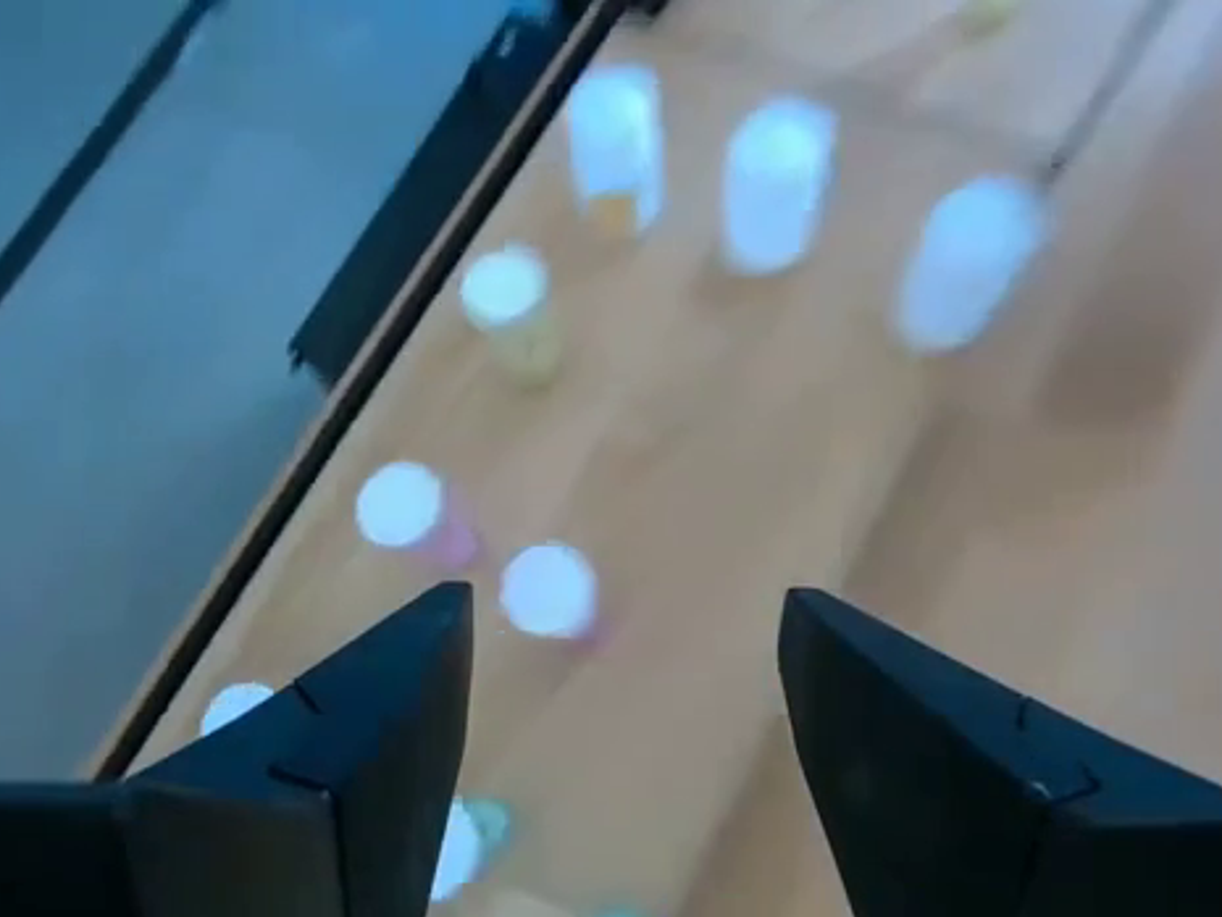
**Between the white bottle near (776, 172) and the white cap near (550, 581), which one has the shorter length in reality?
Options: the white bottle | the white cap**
the white cap

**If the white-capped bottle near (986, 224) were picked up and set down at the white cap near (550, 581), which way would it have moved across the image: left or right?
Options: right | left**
left

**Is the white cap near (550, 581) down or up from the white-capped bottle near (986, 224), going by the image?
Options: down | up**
down

